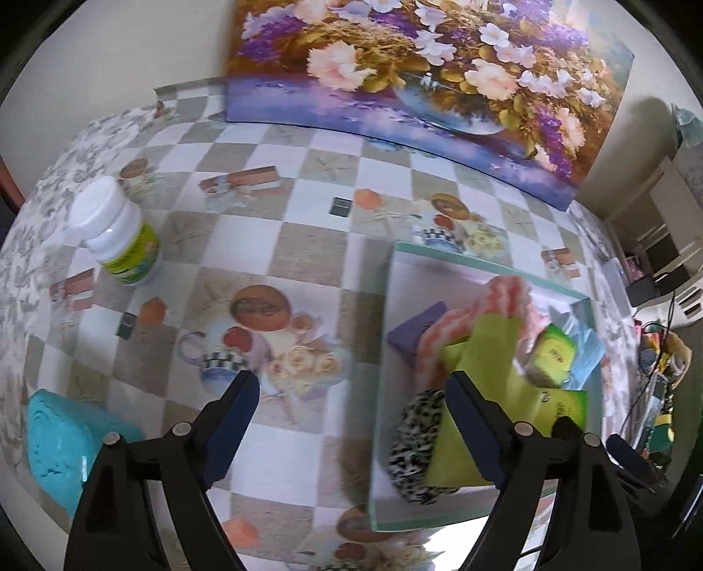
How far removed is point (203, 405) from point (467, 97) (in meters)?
0.465

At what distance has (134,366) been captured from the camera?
0.179m

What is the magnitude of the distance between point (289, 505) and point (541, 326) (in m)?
0.299

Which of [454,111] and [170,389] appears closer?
[170,389]

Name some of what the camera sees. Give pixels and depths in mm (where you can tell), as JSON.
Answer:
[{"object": "white bottle", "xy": [119, 229]}, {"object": "worktop", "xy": [299, 246], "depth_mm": 249}, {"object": "teal box", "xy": [62, 439]}]

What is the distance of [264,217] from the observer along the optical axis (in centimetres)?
25.5

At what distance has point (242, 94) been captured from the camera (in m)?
0.277

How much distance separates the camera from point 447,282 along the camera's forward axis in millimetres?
256

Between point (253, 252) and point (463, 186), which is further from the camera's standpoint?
point (463, 186)

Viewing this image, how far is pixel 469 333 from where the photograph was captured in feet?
0.582

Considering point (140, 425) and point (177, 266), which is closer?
point (140, 425)

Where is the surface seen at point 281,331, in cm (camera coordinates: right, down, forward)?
(-5.6, 2.4, 21.7)

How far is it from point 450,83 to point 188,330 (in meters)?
0.420

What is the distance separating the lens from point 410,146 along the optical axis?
1.105ft

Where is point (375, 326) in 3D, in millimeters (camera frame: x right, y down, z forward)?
(22, 21, 231)

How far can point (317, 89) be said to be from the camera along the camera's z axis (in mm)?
278

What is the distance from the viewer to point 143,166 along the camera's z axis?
10.25 inches

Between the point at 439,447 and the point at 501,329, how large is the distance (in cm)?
9.1
